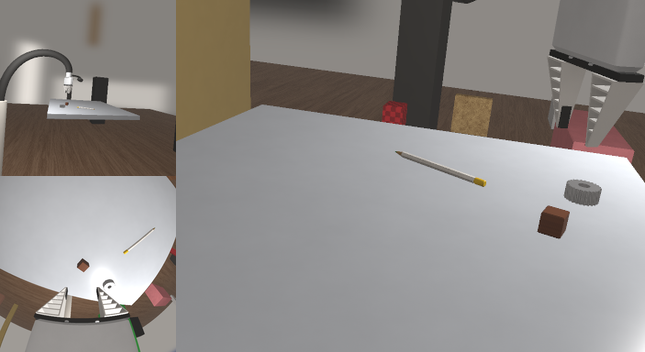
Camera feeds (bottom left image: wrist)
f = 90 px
Q: In this picture, how far from the camera is point <76, 253>?
A: Point <76, 253> has a depth from the camera of 0.215 metres.
Q: In this picture, how far from the camera is the pencil seen at <138, 241>?
A: The pencil seen at <138, 241> has a depth from the camera of 0.205 metres.
Q: In this picture, how far from the camera is the gear seen at <108, 283>?
A: The gear seen at <108, 283> has a depth from the camera of 0.250 metres.
Q: In this picture, how far from the camera is the cube seen at <83, 265>?
A: The cube seen at <83, 265> has a depth from the camera of 0.207 metres.
Q: In this picture, how far from the camera is point <19, 296>?
A: Point <19, 296> has a depth from the camera of 1.230 metres.
Q: In this picture, how far from the camera is point <124, 239>?
A: Point <124, 239> has a depth from the camera of 0.208 metres.
Q: is point <42, 261> behind point <138, 314> depth-wise
A: no
